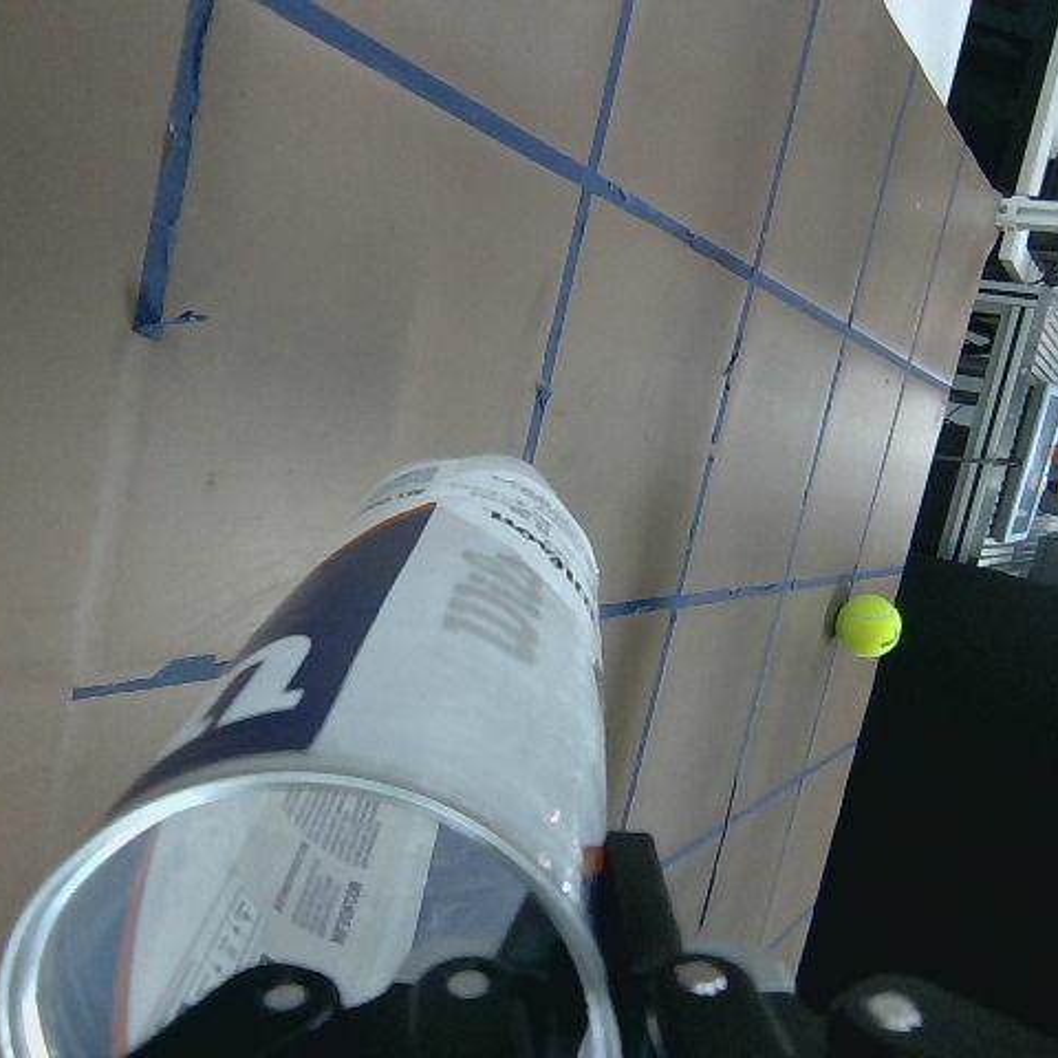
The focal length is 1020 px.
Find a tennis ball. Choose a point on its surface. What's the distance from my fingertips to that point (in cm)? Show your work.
Where the fingertips would meet: pixel (585, 898), depth ≈ 16.0 cm
Tennis ball: pixel (869, 622), depth ≈ 109.7 cm
Forward = object depth − fingertip depth = 109.7 − 16.0 = 93.7 cm
Right of the fingertips ≈ 37.5 cm
Down from the fingertips ≈ 4.4 cm
Total distance = √(forward² + right² + down²) = √(93.7² + 37.5² + 4.4²) = 101.0 cm
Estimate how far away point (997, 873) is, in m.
1.502
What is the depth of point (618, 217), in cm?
54.6
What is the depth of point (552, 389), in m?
0.537
